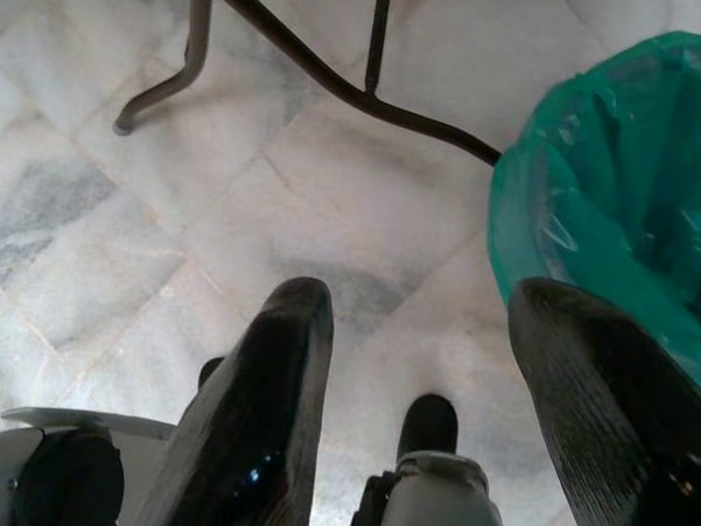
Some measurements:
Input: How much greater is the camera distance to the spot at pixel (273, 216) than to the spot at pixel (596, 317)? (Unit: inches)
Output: 25.0 inches
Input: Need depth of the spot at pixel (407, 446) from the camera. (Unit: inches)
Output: 22.8 inches
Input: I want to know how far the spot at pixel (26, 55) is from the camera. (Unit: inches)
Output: 34.2 inches
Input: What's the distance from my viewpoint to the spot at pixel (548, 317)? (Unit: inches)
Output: 3.2 inches
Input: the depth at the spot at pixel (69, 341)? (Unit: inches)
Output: 28.4 inches
